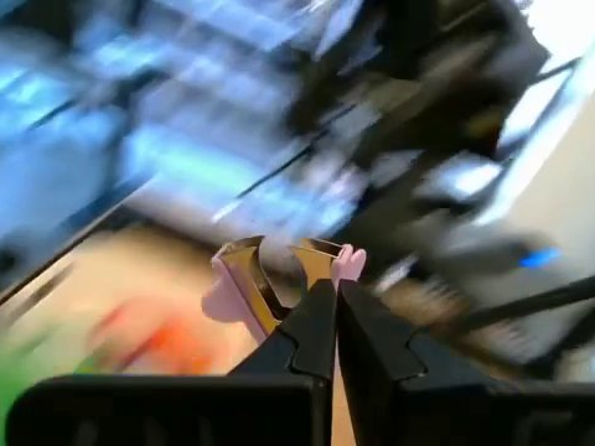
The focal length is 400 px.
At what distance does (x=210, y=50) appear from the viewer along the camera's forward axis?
2.869m

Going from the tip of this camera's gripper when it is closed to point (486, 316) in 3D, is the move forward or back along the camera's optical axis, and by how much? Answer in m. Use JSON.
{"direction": "forward", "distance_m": 0.516}

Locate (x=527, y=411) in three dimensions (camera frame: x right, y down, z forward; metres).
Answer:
(0.020, 0.017, 0.035)

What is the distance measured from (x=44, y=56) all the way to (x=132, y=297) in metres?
2.666

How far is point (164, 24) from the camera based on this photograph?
111.32 inches

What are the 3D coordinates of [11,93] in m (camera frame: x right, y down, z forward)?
(-1.805, -0.818, 2.507)

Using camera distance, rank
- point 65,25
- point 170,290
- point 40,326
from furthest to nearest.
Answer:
1. point 65,25
2. point 170,290
3. point 40,326

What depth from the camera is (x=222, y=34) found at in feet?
9.279

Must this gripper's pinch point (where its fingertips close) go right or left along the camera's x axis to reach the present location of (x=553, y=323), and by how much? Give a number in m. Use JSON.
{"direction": "right", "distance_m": 0.417}

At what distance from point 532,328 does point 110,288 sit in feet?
2.191

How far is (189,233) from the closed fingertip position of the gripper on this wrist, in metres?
0.547

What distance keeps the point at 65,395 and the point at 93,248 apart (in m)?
0.485

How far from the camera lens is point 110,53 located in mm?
2516

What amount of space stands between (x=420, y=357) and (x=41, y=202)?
2.213m

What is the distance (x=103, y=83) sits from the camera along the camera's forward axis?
8.197 feet

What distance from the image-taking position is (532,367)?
0.679m

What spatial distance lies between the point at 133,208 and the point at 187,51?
2613 millimetres

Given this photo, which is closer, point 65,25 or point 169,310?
point 169,310

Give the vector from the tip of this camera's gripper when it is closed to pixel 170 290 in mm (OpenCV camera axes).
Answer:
(-157, 58, 355)

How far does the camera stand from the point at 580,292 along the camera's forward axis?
59.7cm

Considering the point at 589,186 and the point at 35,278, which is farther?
the point at 589,186

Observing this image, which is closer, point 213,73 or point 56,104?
point 56,104

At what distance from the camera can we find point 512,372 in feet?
2.151

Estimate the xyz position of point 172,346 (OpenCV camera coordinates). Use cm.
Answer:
(-12.7, 12.5, 40.5)

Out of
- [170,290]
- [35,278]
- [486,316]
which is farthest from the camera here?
[486,316]

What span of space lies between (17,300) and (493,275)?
0.842m

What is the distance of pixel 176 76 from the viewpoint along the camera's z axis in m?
2.925
